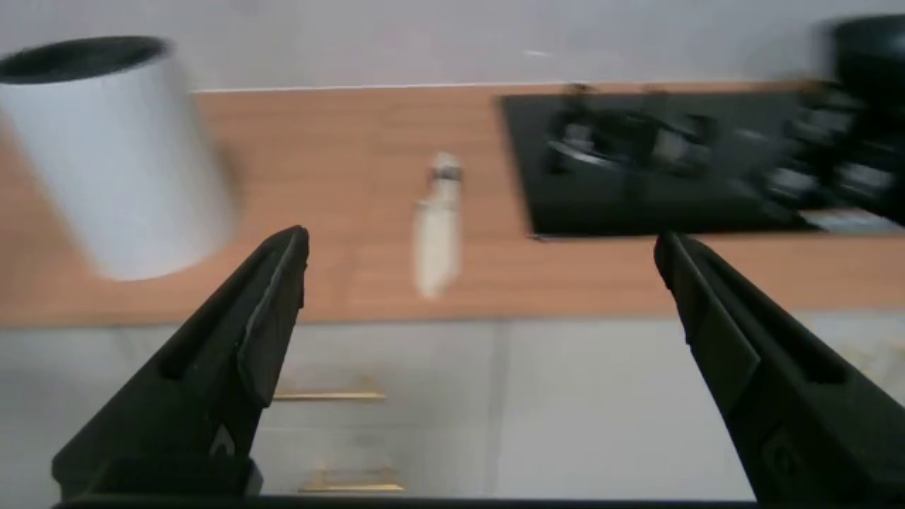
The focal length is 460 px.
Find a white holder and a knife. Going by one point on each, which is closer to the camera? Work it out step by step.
White holder: pixel (120, 149), depth ≈ 37.7 cm
Knife: pixel (436, 243), depth ≈ 47.5 cm
Compare the depths: 37.7 < 47.5
Closer to the camera: white holder
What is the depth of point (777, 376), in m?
0.08
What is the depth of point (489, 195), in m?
0.56
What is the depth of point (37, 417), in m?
0.56
